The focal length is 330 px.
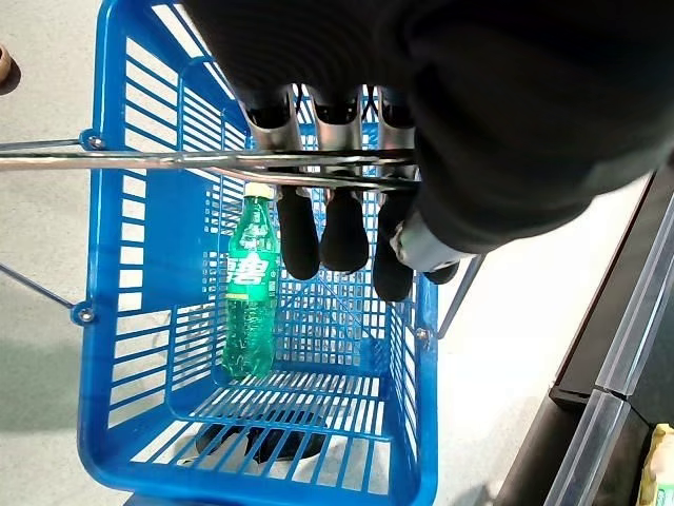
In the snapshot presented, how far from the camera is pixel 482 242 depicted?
78 mm

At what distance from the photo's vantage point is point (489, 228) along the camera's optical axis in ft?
0.232

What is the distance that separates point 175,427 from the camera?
333mm

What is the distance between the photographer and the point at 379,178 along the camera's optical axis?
0.115 meters

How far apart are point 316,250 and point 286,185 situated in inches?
1.28

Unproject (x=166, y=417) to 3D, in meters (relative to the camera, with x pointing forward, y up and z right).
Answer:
(0.307, -0.135, -0.164)

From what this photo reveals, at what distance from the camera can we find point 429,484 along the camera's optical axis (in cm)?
19.5

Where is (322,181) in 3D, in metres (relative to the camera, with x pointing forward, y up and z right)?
(0.116, 0.032, -0.008)

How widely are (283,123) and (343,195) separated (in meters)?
0.033

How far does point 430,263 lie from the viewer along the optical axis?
0.100 meters

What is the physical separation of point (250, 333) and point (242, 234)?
106 mm

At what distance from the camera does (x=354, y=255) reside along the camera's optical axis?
130 millimetres

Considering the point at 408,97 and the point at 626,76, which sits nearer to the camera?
the point at 626,76

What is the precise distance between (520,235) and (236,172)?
0.302ft

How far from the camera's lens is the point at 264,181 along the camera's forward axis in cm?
11.9

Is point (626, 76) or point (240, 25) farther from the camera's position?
point (240, 25)

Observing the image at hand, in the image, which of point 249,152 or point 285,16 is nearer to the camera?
point 285,16
